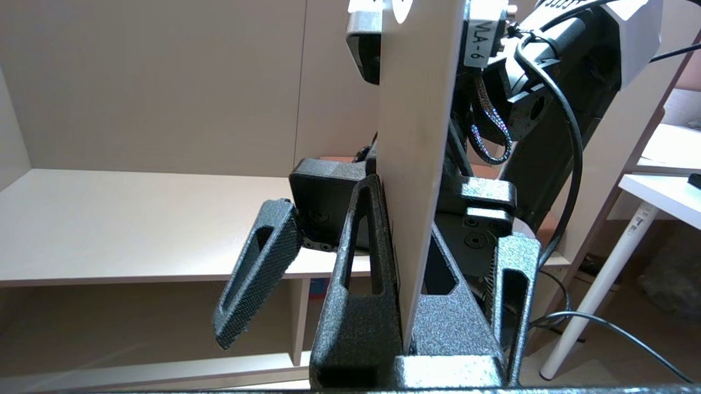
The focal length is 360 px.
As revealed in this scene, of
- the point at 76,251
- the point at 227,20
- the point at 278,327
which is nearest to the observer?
the point at 76,251

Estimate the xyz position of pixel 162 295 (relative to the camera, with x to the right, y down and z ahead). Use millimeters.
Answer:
(-598, 304, 1158)

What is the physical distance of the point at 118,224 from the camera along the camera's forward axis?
887 mm

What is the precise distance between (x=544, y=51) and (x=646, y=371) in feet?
5.158

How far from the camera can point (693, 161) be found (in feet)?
3.424

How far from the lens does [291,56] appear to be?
104.2 centimetres

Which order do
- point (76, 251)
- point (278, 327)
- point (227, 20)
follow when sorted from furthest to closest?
1. point (278, 327)
2. point (227, 20)
3. point (76, 251)

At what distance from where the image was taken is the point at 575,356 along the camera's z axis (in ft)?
4.238

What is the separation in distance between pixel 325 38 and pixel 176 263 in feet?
2.421

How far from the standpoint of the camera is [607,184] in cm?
95.3

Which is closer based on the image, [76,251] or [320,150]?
[76,251]

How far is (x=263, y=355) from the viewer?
3.453 ft

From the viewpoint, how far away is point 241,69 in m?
1.022

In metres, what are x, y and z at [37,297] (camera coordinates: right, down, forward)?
(-0.907, 0.280, 1.045)

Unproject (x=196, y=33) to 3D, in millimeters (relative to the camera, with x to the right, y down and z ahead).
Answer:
(-397, -446, 942)

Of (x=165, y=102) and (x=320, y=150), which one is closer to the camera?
(x=165, y=102)

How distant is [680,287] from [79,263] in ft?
7.352

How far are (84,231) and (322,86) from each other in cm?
75.1

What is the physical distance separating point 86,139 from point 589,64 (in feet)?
3.798

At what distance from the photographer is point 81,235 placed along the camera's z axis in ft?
2.721

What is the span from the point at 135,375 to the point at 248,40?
94.3 centimetres

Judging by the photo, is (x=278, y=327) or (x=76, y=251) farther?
(x=278, y=327)

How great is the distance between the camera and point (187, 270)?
2.634 ft
